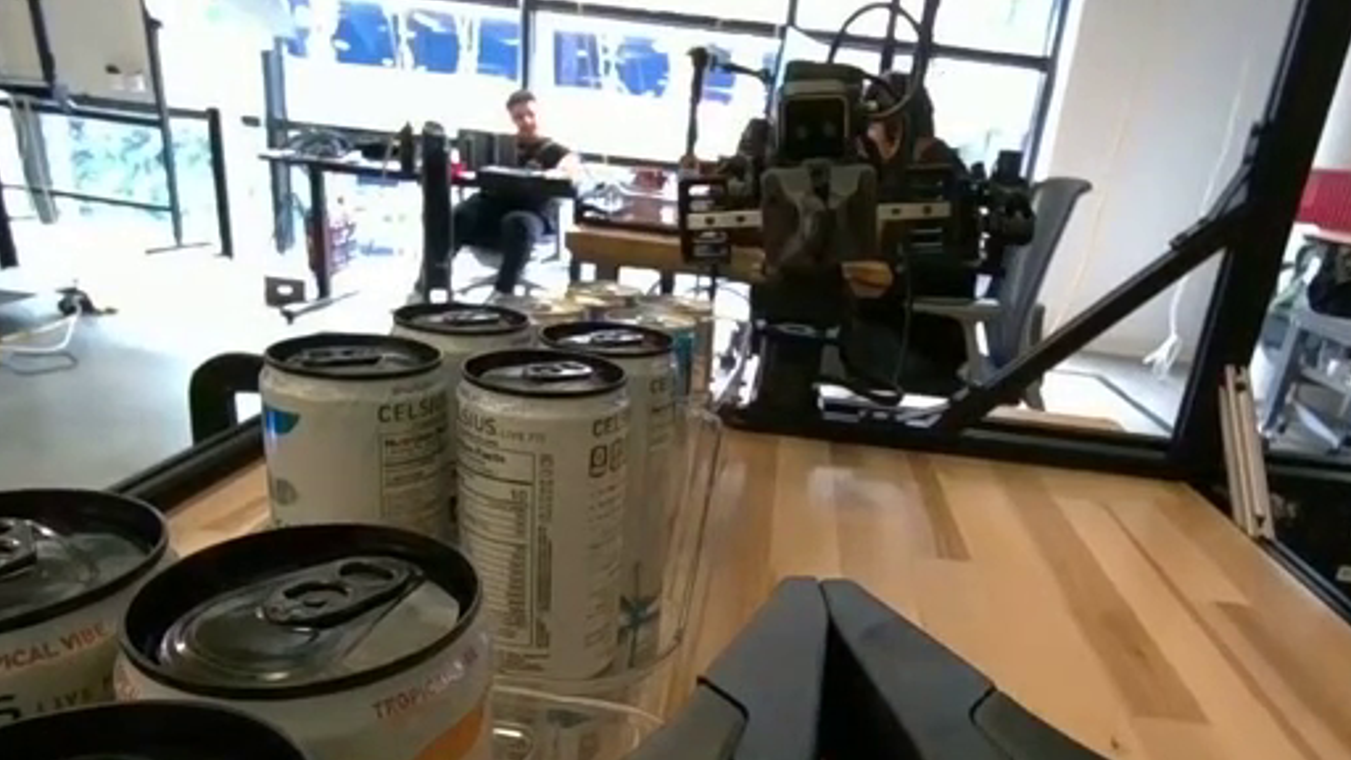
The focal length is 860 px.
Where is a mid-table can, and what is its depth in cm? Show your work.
Position in the image: (352, 386)
Endpoints: (265, 436), (447, 436)
Size in pixels = 447 - 265 = 182 px
Physical size: about 5.7 cm
Distance = focal length * physical size / size in pixels = 860 * 5.7 / 182 = 26.9 cm
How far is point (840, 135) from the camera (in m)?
0.521
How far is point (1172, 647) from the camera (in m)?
0.417
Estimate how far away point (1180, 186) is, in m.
3.404
